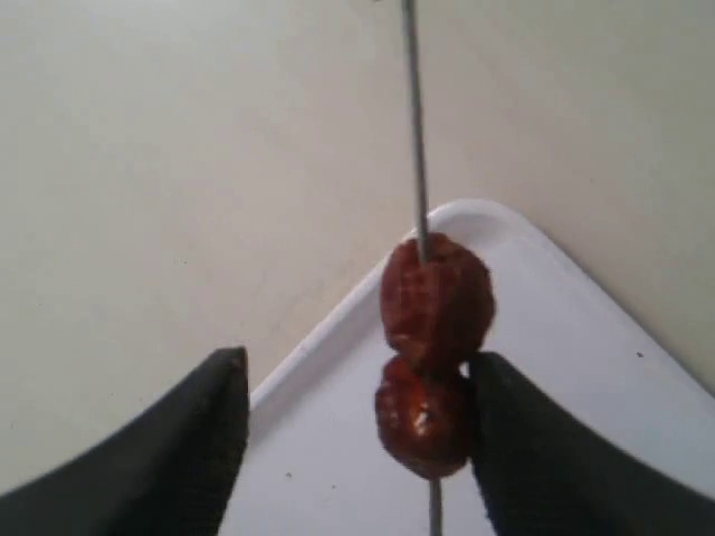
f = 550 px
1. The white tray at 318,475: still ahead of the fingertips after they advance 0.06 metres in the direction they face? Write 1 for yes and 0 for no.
1
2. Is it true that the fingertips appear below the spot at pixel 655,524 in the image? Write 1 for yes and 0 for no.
0.
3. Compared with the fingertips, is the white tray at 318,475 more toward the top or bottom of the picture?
Bottom.
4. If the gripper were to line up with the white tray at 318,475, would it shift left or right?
Left.
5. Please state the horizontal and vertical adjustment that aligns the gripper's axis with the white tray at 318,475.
Left 0.020 metres, down 0.130 metres.
